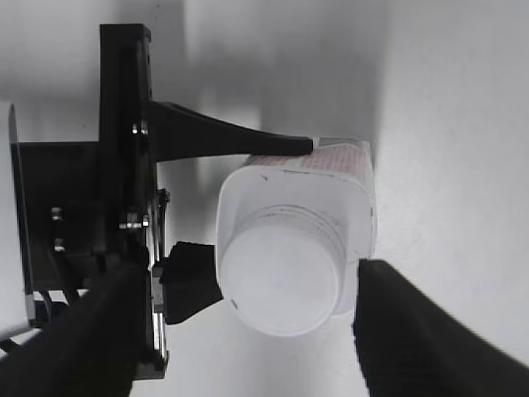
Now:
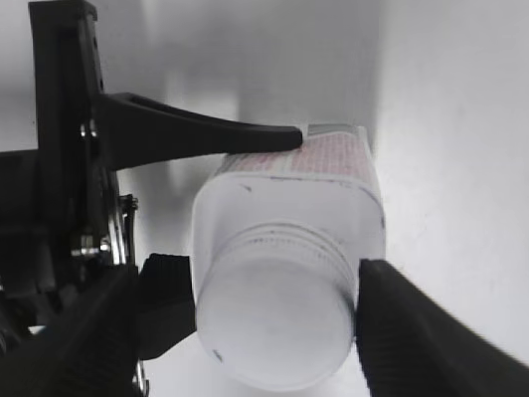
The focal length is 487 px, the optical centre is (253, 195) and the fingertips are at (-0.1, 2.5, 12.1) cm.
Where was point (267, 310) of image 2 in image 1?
[275, 268]
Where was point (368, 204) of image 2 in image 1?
[360, 196]
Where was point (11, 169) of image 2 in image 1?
[77, 155]
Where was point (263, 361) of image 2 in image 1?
[269, 309]
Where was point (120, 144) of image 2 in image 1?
[166, 137]
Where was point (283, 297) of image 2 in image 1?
[288, 257]
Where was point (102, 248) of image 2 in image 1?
[144, 224]
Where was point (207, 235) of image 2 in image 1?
[231, 212]
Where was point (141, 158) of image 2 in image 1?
[182, 149]
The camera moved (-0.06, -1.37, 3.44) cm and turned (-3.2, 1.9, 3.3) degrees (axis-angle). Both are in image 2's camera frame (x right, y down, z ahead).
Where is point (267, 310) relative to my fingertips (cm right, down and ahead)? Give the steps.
Match in image 1: (275, 268)
Lens distortion: small
With the camera's turn undone = (275, 268) rotated by (3.2, -1.9, -3.3) degrees = (262, 239)
Disparity in y = 239 - 310 = -71 px
Pixels from centre = 239 - 195 = 44 px
Depth = (focal length × move down - pixels from centre × move ahead) / disparity = (487 × (-1.37) - 44 × 3.44) / (-71) = (-667.19 - 151.36) / (-71) = -818.55 / (-71) = 11.5 cm
Right of the camera = (x - centre x) × depth / focal length = (267 - 253) × 11.5 / 487 = 0.3 cm
Down from the camera = (y - centre y) × depth / focal length = (310 - 195) × 11.5 / 487 = 2.7 cm
Offset = (right, down, depth) - fingertips = (0.3, 2.7, 11.5) - (-0.1, 2.5, 12.1) = (0.4, 0.2, -0.6) cm
Would the fingertips close on that exact spot? yes
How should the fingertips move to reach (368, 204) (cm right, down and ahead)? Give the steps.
Match in image 1: (360, 196)
Lens distortion: small
With the camera's turn undone = (360, 196) rotated by (3.2, -1.9, -3.3) degrees = (342, 163)
Disparity in y = 163 - 204 = -41 px
Pixels from centre = 163 - 195 = -32 px
Depth = (focal length × move down - pixels from centre × move ahead) / disparity = (487 × (-1.37) - (-32) × 3.44) / (-41) = (-667.19 - (-110.08)) / (-41) = -557.11 / (-41) = 13.6 cm
Right of the camera = (x - centre x) × depth / focal length = (368 - 253) × 13.6 / 487 = 3.2 cm
Down from the camera = (y - centre y) × depth / focal length = (204 - 195) × 13.6 / 487 = 0.3 cm
Offset = (right, down, depth) - fingertips = (3.2, 0.3, 13.6) - (-0.1, 2.5, 12.1) = (3.3, -2.2, 1.5) cm
Would the fingertips close on that exact spot? no
